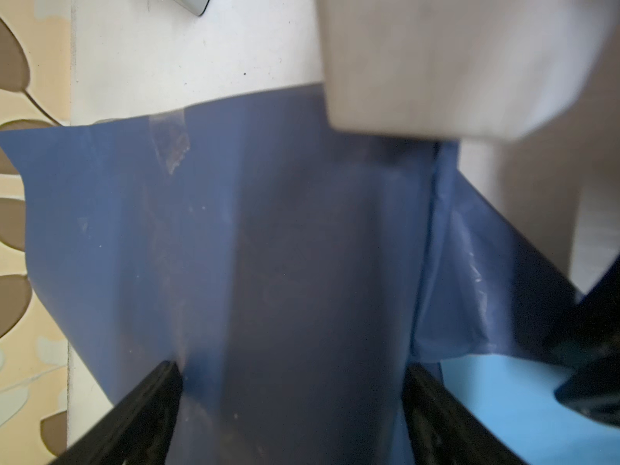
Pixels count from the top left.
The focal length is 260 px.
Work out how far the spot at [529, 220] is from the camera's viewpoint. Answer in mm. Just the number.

103

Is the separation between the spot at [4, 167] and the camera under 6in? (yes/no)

No.

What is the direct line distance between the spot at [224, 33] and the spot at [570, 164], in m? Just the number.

0.21

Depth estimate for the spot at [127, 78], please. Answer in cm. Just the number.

27

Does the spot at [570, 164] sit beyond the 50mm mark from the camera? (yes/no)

Yes.

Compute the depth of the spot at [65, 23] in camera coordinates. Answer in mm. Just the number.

348

